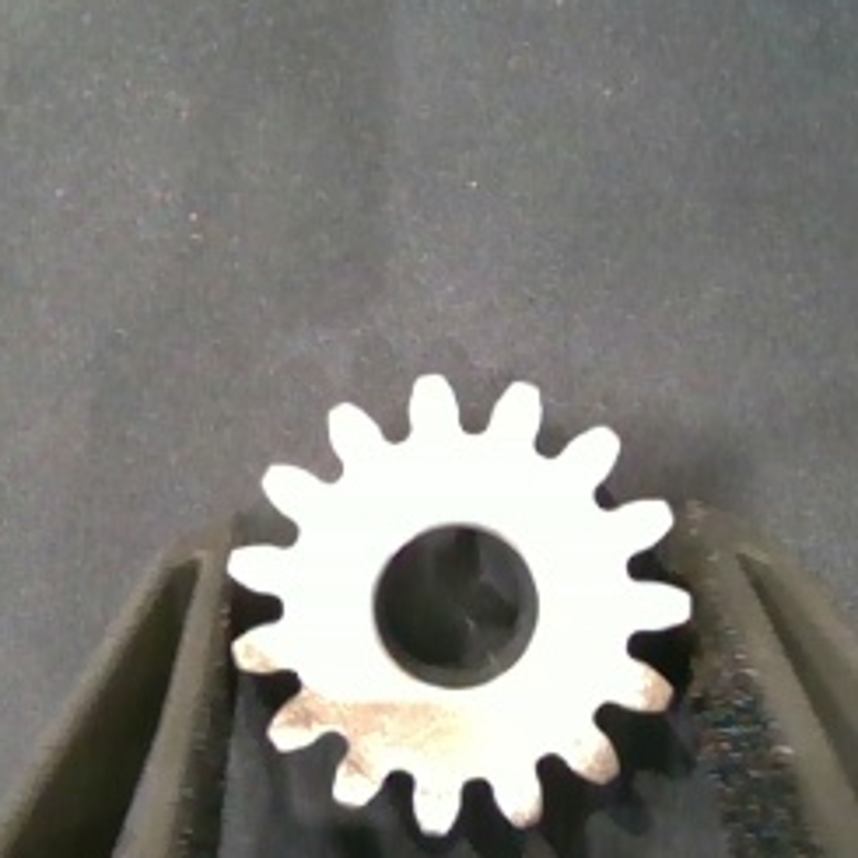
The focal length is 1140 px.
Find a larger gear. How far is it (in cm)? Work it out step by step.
Position in the image: (450, 726)
Opposite edges: (431, 375), (478, 779)
Apparent size = √((478 - 431)² + (779 - 375)²) = 407 px
Physical size ≈ 3.7 cm
Depth = focal length × physical size / apparent size = 1140 × 3.7 / 407 = 10.4 cm
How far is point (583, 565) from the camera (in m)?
0.104
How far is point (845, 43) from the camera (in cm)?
12.8
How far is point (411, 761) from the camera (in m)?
0.104
